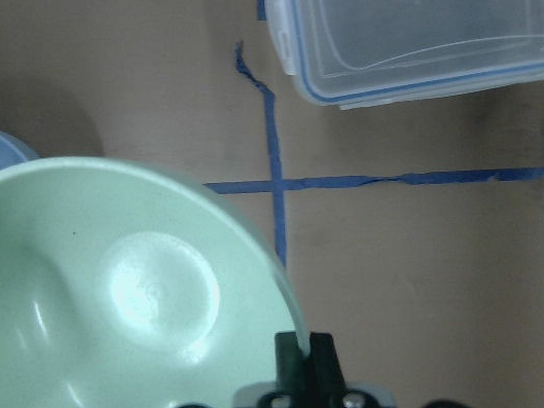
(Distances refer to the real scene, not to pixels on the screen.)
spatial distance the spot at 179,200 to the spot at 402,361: 33 cm
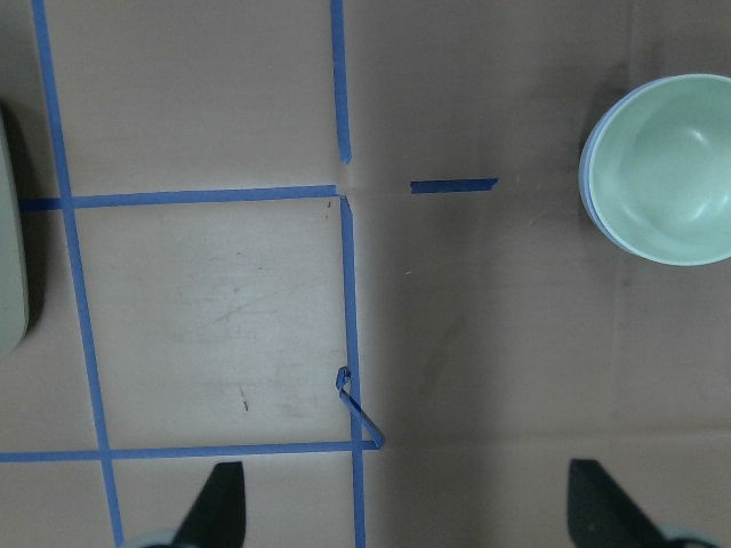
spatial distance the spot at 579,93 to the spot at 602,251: 14 cm
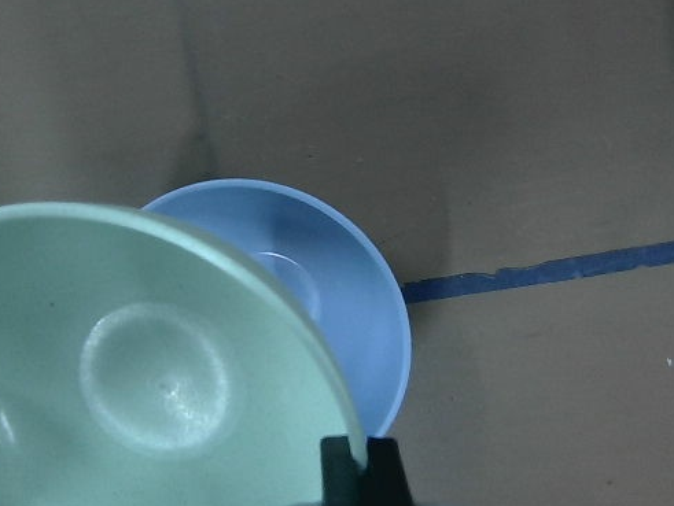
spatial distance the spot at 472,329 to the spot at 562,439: 7 cm
